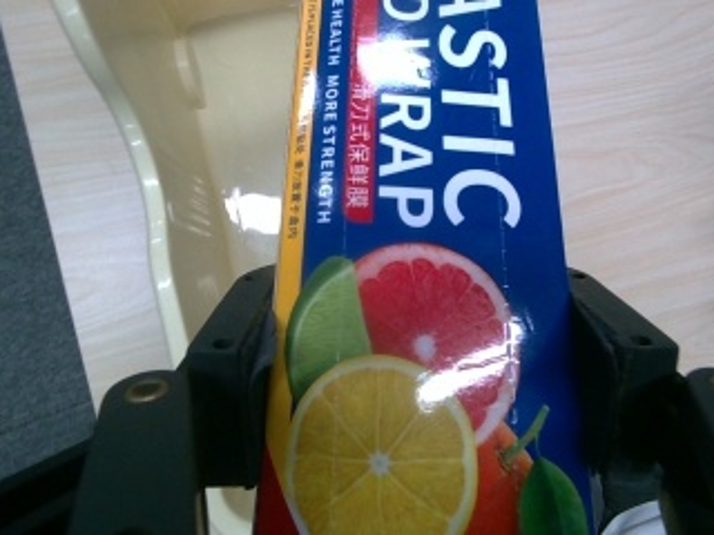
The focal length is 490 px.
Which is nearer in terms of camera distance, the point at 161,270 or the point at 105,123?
the point at 161,270

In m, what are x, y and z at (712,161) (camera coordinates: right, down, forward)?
(0.327, -0.098, 0.437)

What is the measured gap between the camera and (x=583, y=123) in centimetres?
42.3

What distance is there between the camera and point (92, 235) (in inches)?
14.43

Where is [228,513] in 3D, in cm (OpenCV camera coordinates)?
(-5.8, 11.2, 22.0)

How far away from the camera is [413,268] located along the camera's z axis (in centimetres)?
8.7

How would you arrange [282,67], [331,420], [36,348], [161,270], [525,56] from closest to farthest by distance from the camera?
1. [331,420]
2. [525,56]
3. [161,270]
4. [282,67]
5. [36,348]

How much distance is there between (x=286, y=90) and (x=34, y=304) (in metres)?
0.827

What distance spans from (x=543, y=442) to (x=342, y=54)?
0.292ft

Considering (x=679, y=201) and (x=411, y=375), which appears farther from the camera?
(x=679, y=201)

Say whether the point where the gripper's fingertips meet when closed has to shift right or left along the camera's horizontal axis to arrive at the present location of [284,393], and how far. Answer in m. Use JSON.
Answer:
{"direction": "left", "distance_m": 0.023}

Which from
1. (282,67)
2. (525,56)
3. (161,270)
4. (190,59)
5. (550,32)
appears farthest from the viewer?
(550,32)

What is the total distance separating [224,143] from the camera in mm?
381

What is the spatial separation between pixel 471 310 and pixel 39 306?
1.077m

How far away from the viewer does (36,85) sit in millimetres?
366

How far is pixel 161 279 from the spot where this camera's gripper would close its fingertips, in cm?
15.4

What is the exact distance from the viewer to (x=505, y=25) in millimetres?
118

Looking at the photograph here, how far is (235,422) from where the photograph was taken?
0.074 m

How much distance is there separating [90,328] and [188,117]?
17.5 cm

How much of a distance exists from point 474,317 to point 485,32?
0.074m

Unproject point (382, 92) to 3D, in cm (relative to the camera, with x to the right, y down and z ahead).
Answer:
(0.6, -3.8, 10.4)

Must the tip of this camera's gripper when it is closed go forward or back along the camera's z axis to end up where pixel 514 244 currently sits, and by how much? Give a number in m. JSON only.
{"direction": "back", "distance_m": 0.023}

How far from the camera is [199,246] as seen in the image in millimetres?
295

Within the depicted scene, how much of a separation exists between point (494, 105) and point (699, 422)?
7.2 cm

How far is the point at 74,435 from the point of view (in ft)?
3.116

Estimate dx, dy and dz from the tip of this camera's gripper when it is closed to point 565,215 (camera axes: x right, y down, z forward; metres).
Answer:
(0.170, -0.053, 0.305)

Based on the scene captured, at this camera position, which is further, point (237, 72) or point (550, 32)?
point (550, 32)
